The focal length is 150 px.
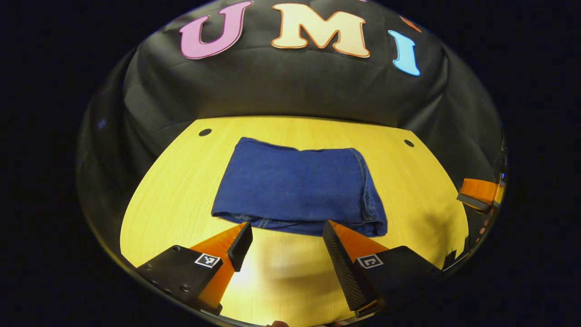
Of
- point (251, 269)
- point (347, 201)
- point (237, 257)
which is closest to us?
point (237, 257)

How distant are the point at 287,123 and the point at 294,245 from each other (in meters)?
0.448

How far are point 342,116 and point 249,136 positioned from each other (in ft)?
1.199

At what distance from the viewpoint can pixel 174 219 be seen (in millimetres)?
225

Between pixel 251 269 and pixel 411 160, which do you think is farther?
pixel 411 160

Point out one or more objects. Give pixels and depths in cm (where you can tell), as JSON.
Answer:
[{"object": "yellow wooden table", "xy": [181, 181], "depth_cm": 30.3}, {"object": "blue jeans", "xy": [297, 184]}]

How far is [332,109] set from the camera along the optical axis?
1.644 feet

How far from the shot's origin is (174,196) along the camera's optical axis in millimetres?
269

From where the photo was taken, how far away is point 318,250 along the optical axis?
0.198m

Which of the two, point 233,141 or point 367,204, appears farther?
point 233,141

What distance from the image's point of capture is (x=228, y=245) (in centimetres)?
8.9

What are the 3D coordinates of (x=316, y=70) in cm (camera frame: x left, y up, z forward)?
(-8.6, 36.1, 37.4)

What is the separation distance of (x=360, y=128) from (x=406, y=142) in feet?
0.729

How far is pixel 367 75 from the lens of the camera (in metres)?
0.363

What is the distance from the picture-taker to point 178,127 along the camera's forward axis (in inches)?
21.60

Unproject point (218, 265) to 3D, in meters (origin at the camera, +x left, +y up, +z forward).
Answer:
(0.043, -0.068, 0.060)

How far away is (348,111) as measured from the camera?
1.641 ft

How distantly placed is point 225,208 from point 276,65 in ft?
1.580
